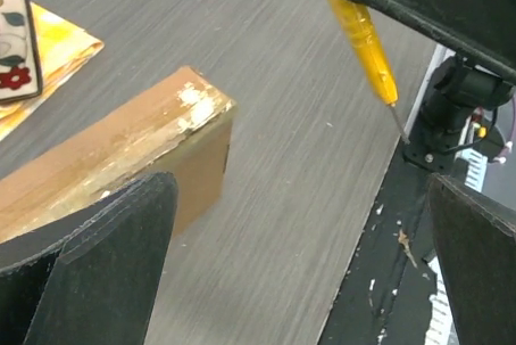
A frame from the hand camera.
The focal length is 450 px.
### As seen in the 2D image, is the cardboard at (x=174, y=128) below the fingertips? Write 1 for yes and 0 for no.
0

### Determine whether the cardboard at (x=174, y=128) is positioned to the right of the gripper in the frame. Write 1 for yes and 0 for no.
0

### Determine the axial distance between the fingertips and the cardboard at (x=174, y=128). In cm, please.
14.2

